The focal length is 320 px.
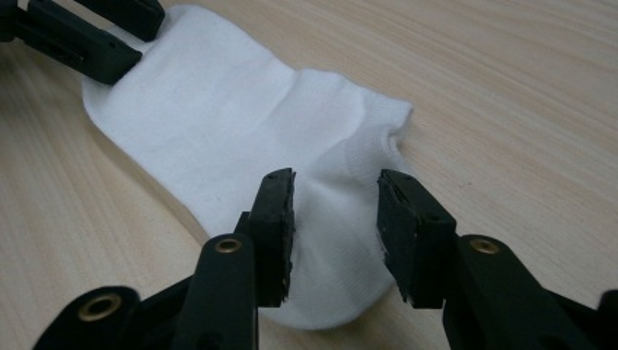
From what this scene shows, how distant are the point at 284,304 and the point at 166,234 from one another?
6.2 cm

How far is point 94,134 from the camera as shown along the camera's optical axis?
0.152 m

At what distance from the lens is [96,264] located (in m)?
0.121

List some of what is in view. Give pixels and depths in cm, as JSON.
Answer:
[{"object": "sock", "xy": [241, 131], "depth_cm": 13.1}]

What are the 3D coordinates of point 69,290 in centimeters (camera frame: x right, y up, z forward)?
(-8.9, -4.3, 11.7)

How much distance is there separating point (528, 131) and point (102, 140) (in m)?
0.191

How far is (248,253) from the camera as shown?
6.5 cm

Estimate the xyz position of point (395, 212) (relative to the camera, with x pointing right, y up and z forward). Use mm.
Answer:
(22, -9, 81)

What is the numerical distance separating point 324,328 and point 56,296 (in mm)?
101

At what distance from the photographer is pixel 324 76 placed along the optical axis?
5.16 inches

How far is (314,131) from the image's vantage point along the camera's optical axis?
0.120 m

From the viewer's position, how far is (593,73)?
14.2 centimetres

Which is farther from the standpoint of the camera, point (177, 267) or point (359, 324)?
point (177, 267)

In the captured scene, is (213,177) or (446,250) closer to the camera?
(446,250)

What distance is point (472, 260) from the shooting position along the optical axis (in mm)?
62

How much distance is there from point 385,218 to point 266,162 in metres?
0.051

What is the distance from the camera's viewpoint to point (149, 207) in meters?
0.131

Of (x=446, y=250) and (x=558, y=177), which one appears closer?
(x=446, y=250)
